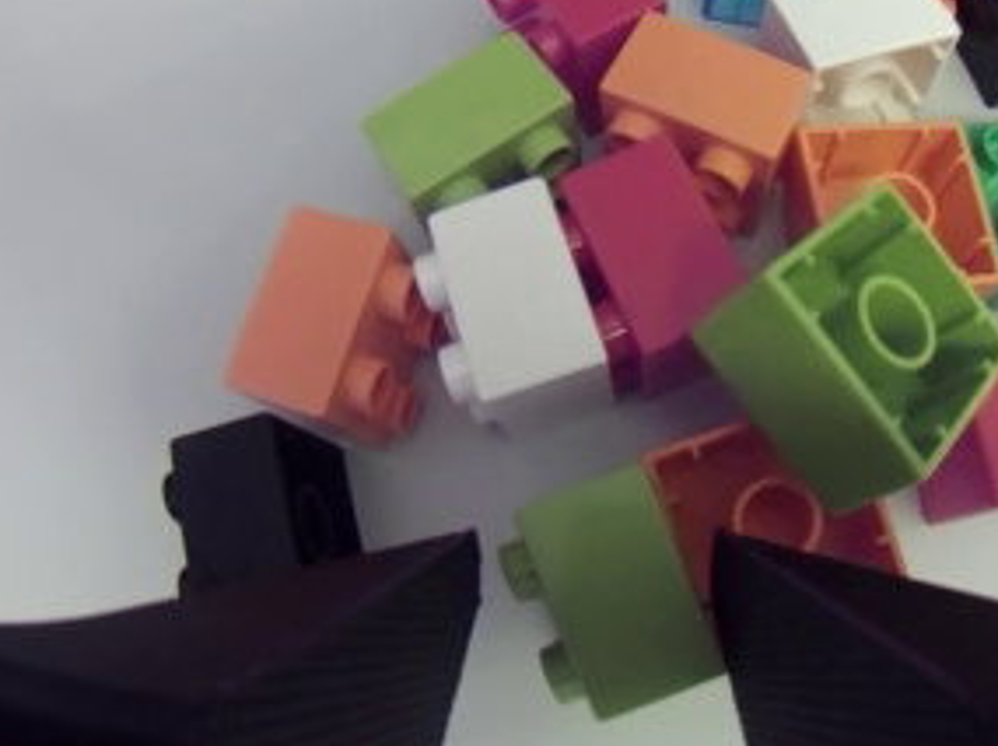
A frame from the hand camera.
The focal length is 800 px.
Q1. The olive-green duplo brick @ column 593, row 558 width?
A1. To grasp the olive-green duplo brick @ column 593, row 558, the gripper must open about 1.9 cm.

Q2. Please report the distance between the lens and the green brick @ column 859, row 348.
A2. The depth of the green brick @ column 859, row 348 is 9.7 cm.

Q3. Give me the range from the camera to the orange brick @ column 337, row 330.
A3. The depth at the orange brick @ column 337, row 330 is 11.6 cm.

